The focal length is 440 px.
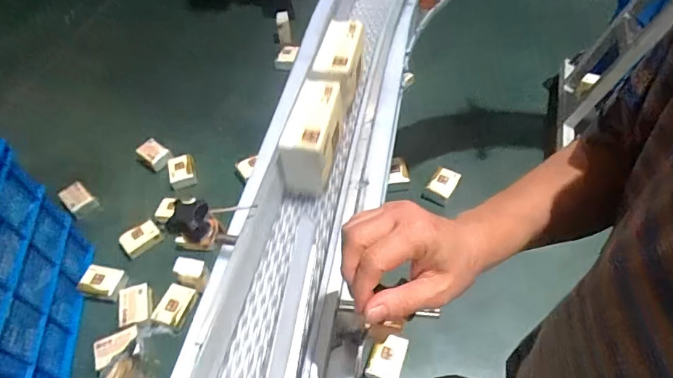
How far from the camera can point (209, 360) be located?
0.438m

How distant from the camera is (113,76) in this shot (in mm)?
1774

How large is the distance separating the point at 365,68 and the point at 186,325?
3.298ft

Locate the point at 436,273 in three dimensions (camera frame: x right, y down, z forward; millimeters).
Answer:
(69, 59, 307)

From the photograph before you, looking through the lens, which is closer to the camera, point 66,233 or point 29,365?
point 29,365

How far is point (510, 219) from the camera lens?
0.342 m

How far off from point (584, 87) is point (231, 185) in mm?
1518

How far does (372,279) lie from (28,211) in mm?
1211

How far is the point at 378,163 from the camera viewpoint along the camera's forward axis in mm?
1377

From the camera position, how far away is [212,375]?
1.424ft

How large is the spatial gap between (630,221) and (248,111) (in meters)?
1.688

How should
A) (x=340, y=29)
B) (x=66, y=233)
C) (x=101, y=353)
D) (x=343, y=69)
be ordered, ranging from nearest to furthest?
(x=343, y=69) < (x=340, y=29) < (x=101, y=353) < (x=66, y=233)

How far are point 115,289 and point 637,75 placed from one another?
4.630 feet

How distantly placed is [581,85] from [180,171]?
5.335 ft

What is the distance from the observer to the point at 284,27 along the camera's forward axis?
6.808ft

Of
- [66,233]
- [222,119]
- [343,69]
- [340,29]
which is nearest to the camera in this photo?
[343,69]

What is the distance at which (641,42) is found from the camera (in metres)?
1.275

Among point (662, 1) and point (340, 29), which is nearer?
point (340, 29)

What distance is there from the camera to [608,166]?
350 millimetres

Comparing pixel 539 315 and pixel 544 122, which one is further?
pixel 544 122

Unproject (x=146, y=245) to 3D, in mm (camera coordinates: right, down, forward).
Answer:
(-612, 183, 1420)

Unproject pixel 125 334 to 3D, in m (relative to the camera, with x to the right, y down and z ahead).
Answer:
(-0.587, 0.406, 1.228)

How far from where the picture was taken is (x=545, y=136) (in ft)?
6.133
